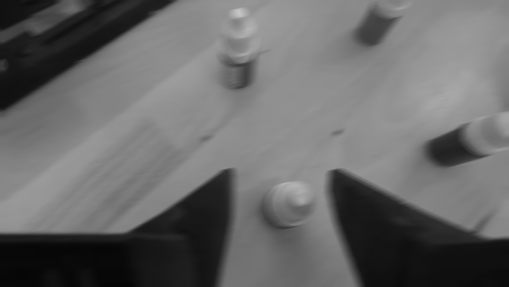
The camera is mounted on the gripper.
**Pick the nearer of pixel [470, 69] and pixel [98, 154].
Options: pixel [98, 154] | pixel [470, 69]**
pixel [98, 154]

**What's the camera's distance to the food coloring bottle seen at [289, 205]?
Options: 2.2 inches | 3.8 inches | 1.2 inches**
3.8 inches

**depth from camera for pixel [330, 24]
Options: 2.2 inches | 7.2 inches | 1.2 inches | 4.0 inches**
7.2 inches

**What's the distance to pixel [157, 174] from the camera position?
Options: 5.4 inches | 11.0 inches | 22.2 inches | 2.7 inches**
5.4 inches

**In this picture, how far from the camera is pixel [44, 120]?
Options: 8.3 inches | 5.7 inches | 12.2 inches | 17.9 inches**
5.7 inches

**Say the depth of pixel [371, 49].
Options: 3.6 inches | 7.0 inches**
7.0 inches

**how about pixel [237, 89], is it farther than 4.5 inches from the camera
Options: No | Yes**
Yes

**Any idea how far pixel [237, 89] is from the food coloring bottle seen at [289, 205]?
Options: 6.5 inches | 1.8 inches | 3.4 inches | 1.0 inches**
3.4 inches

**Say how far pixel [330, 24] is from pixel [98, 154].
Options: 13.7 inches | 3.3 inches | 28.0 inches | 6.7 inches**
6.7 inches

